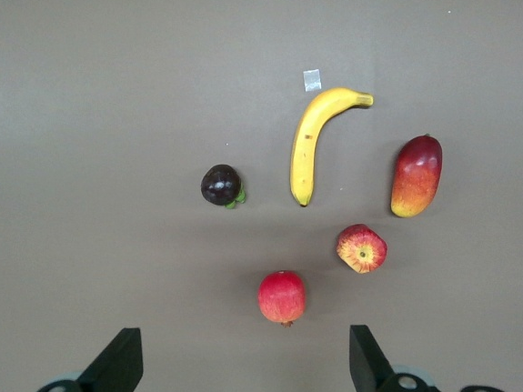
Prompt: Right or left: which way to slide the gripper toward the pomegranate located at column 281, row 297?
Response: Right.

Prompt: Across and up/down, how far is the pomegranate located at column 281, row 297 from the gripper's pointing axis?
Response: 1.0 inches right, 4.4 inches down.

